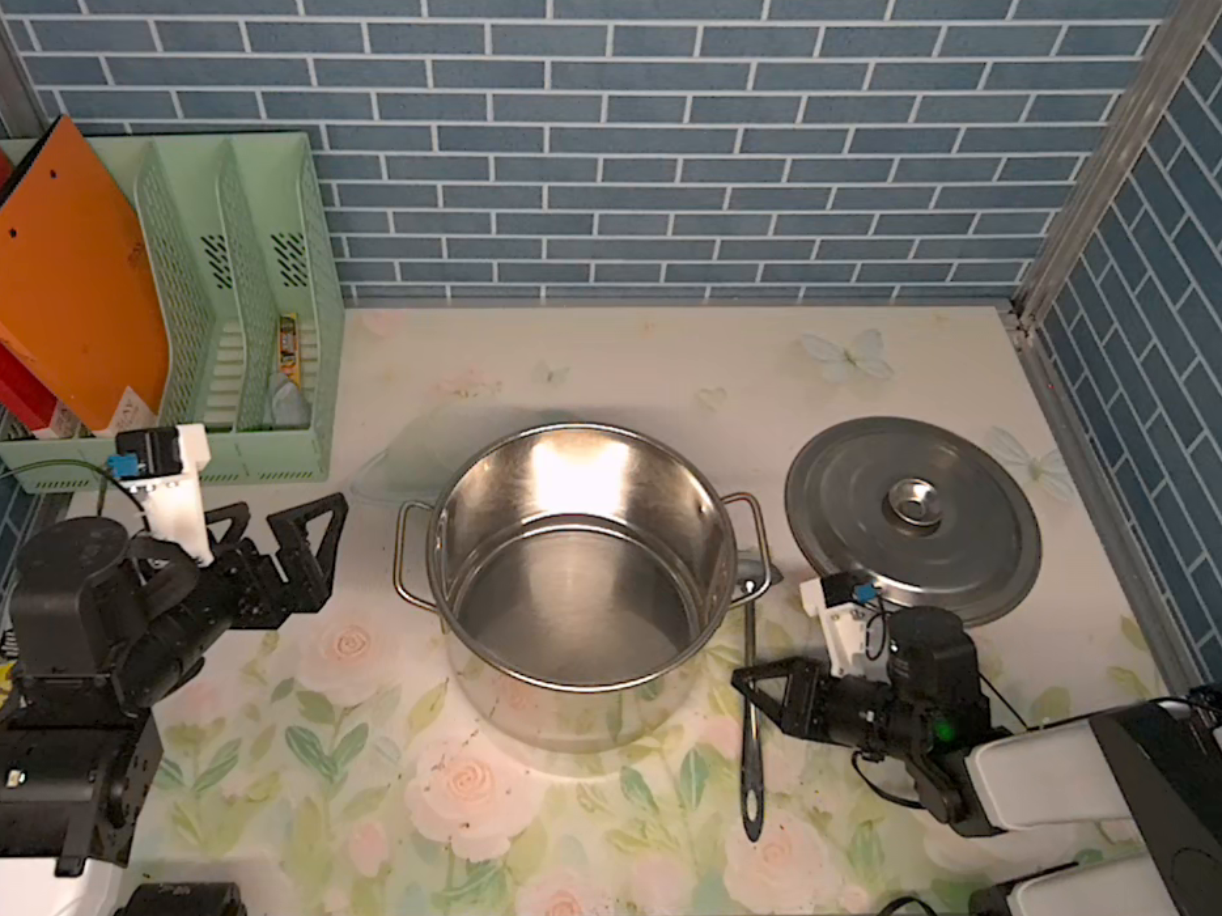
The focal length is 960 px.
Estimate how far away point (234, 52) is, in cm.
99.7
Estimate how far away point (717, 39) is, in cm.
98.2
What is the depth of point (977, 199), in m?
1.15
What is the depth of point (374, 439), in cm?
109.7
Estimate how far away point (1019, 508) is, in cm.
104.0
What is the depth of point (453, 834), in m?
0.83
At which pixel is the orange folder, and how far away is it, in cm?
(71, 288), 101.7 cm
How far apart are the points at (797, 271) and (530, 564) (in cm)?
54.6
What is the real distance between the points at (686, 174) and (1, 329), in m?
0.72
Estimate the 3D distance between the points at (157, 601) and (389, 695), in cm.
37.1
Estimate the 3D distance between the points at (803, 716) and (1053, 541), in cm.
41.3
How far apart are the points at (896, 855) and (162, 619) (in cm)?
64.2
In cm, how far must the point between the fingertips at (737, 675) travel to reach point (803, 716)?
11.0
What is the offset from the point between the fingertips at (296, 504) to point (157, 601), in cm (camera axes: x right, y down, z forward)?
-5.2, 4.3, -12.5
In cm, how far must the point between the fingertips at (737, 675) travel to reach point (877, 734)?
14.6
